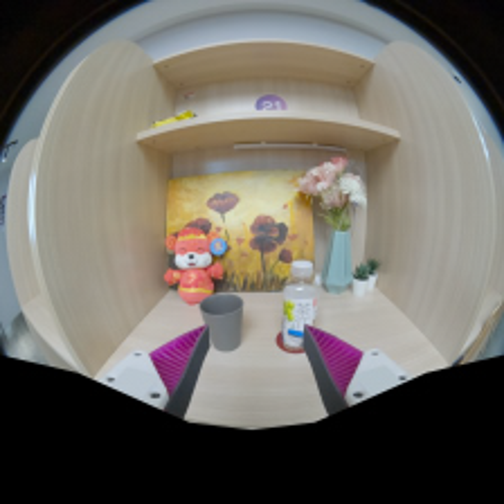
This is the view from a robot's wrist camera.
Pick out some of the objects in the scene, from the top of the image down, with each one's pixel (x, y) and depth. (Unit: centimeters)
1. purple round sticker: [268, 102]; 58.1 cm
2. yellow object: [183, 115]; 41.4 cm
3. yellow flower painting: [264, 221]; 62.4 cm
4. blue vase: [338, 264]; 56.1 cm
5. small potted plant: [374, 264]; 57.0 cm
6. small potted plant: [361, 273]; 55.8 cm
7. red plush toy: [196, 275]; 55.5 cm
8. clear plastic bottle: [300, 293]; 32.6 cm
9. gray cup: [223, 313]; 41.7 cm

